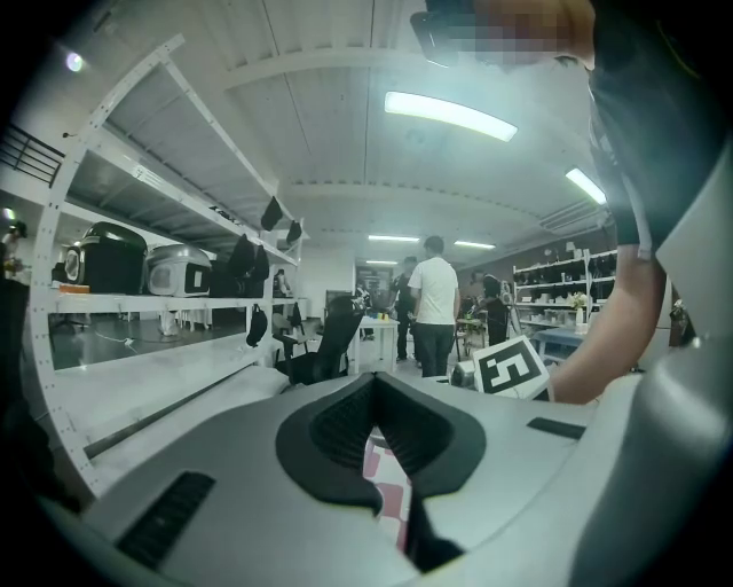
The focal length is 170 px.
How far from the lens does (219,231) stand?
82.1 centimetres

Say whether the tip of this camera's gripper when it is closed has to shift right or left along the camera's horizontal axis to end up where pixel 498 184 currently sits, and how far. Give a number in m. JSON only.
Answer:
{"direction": "right", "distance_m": 2.118}

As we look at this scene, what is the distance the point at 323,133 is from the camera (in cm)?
156.2

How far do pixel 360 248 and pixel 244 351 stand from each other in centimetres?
494.5

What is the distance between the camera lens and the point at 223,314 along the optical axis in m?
3.020

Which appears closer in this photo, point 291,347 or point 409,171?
point 291,347

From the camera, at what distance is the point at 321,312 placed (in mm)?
5487

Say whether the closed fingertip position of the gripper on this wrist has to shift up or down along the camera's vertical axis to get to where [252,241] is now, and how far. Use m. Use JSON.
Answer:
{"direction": "up", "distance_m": 0.389}

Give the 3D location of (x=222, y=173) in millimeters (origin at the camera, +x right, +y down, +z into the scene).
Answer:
(-979, -793, 826)

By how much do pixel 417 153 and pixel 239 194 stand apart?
2.094 meters

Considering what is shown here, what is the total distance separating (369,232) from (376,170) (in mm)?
2337

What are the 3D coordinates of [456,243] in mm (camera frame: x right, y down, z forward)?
(2370, -1268, 4247)

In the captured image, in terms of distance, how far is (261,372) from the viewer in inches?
66.63

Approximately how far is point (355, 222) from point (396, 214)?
1043 millimetres

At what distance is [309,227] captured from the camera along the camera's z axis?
14.024 feet

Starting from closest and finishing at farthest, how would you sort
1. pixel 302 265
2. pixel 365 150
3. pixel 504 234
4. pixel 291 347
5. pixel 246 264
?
pixel 246 264 → pixel 291 347 → pixel 365 150 → pixel 504 234 → pixel 302 265

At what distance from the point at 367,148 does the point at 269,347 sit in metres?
2.470

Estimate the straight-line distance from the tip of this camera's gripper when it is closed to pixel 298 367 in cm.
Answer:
155.6

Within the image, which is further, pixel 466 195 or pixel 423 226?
pixel 423 226

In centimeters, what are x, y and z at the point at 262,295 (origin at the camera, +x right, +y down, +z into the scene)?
(-95.2, 3.9, 143.0)

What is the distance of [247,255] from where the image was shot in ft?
2.981

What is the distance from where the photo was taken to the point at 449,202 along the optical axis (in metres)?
2.769

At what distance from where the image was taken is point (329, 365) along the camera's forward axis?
4.211ft

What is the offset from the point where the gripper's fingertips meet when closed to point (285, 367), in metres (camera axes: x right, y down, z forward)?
(-0.715, 0.608, 1.230)

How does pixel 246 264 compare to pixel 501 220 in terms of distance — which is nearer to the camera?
pixel 246 264

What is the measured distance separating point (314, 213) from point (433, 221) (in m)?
2.713

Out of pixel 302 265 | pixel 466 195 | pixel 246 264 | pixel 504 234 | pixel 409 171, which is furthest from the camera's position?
pixel 302 265
